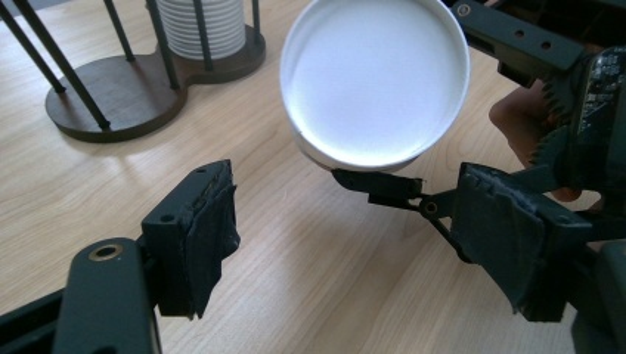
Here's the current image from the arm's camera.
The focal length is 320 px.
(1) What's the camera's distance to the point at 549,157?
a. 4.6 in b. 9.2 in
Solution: a
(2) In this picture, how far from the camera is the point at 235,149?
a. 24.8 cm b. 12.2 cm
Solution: a
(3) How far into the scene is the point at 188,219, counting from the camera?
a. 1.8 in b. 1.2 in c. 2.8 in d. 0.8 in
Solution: c
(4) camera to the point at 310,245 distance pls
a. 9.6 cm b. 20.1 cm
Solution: b
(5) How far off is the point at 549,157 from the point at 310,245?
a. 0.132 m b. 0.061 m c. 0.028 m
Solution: a
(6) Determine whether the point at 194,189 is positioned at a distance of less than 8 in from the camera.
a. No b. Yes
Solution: b
